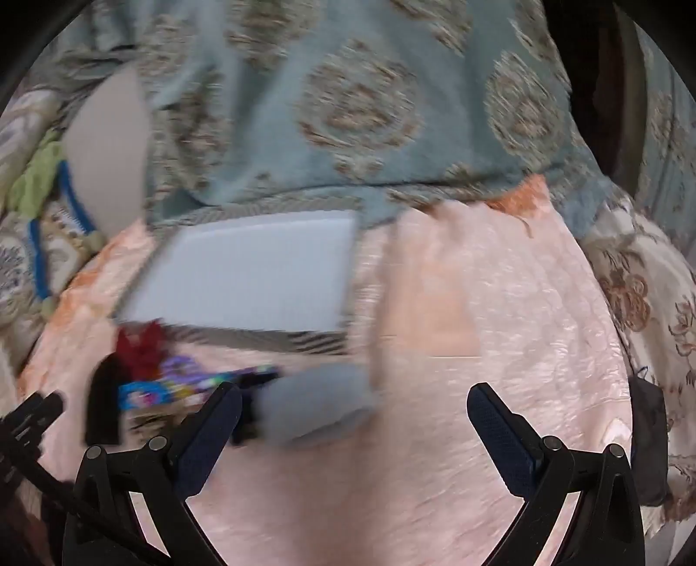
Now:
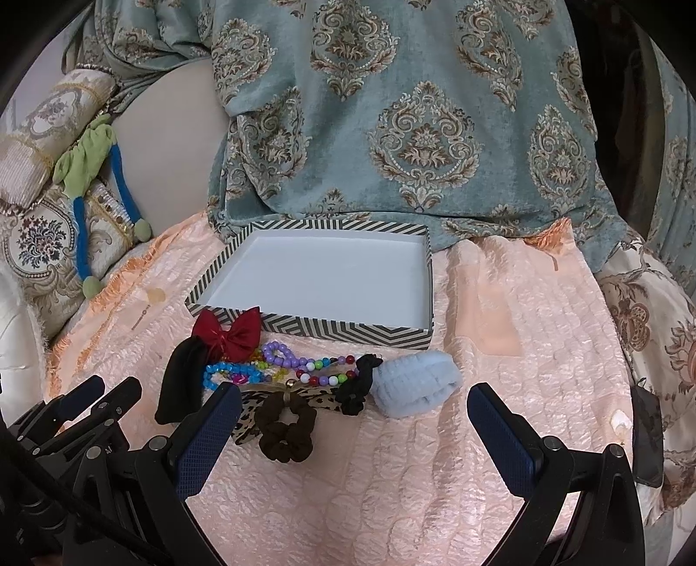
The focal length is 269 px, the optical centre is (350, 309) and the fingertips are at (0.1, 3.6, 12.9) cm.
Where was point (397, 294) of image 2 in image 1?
[318, 284]
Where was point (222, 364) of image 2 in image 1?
[135, 383]
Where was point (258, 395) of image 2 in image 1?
[158, 419]
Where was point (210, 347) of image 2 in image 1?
[123, 365]
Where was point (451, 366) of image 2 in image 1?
[358, 386]
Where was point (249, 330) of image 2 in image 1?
[151, 345]
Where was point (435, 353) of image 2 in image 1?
[343, 365]
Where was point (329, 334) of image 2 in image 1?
[233, 342]
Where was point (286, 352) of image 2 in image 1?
[192, 366]
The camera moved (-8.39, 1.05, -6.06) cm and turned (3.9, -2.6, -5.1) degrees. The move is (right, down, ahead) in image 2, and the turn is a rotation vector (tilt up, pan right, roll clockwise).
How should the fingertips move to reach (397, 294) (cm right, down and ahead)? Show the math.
Match in image 1: (318, 284)
Lens distortion: small
Without the rotation = (318, 284) rotated by (-3.9, 2.6, 5.1) degrees = (332, 300)
Shift in x = 332 - 397 = -65 px
Pixels from centre = 332 - 350 = -18 px
Depth = (focal length * move right - pixels from centre * move ahead) / shift = (269 * (-8.39) - (-18) * (-6.06)) / (-65) = (-2256.91 - 109.08) / (-65) = -2365.99 / (-65) = 36.4 cm
Right of the camera = (x - centre x) * depth / focal length = (397 - 350) * 36.4 / 269 = 6.4 cm
Down from the camera = (y - centre y) * depth / focal length = (294 - 309) * 36.4 / 269 = -2.0 cm
Offset = (right, down, depth) - fingertips = (6.4, -2.0, 36.4) - (0.1, 3.6, 12.9) = (6.3, -5.6, 23.5) cm
Between the fingers? no
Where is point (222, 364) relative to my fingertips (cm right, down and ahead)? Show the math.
Match in image 1: (135, 383)
Lens distortion: too large to triangulate
Estimated depth: about 28.0 cm
Right of the camera: about -14.7 cm
Down from the camera: about 6.4 cm
Offset = (right, down, depth) - fingertips = (-14.7, 6.4, 28.0) - (0.1, 3.6, 12.9) = (-14.8, 2.8, 15.1) cm
Between the fingers? no
